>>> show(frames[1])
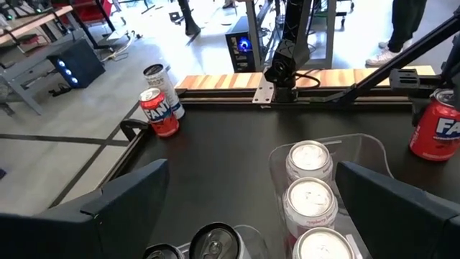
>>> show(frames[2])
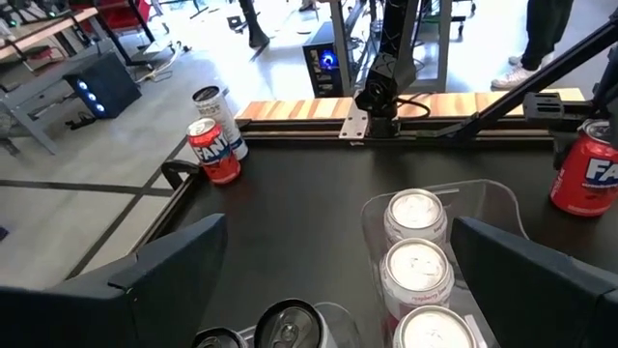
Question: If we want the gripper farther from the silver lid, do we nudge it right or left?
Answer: left

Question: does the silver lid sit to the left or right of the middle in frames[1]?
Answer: right

